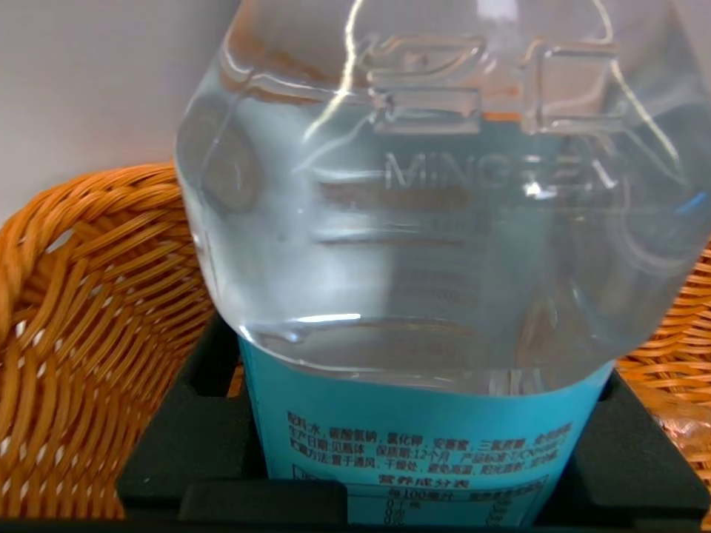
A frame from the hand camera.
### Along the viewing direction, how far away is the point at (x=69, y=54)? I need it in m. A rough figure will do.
The depth is 0.12m.

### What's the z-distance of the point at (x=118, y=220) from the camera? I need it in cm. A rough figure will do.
Roughly 14cm.

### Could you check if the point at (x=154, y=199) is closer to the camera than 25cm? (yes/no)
Yes.

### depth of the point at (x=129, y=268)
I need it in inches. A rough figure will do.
I'd say 6in.

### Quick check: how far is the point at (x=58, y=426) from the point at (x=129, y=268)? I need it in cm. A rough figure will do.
~5cm

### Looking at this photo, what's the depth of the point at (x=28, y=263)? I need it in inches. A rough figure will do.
Estimated at 5in.

